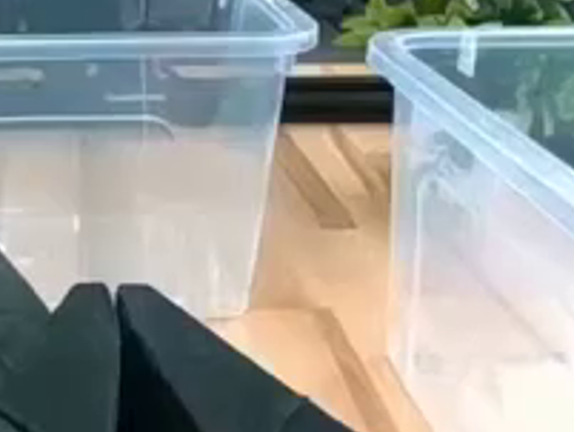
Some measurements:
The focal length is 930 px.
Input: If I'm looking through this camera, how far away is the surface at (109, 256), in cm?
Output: Approx. 43.3 cm
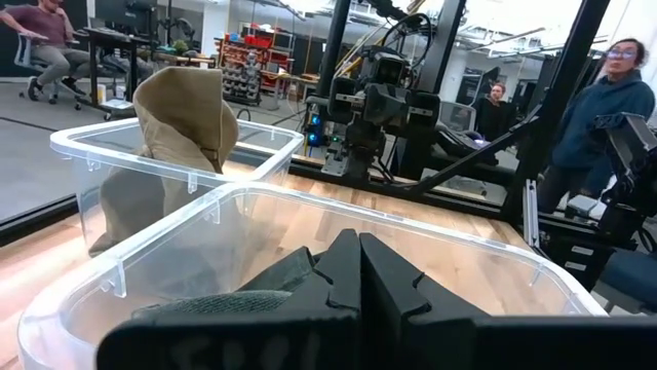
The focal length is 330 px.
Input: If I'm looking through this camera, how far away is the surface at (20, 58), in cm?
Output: Approx. 354.4 cm
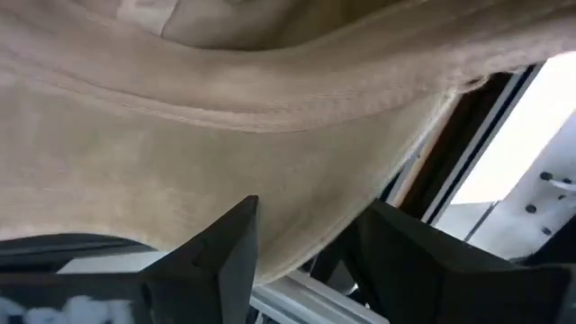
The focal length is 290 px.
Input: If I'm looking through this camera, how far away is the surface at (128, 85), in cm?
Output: Approx. 11.6 cm
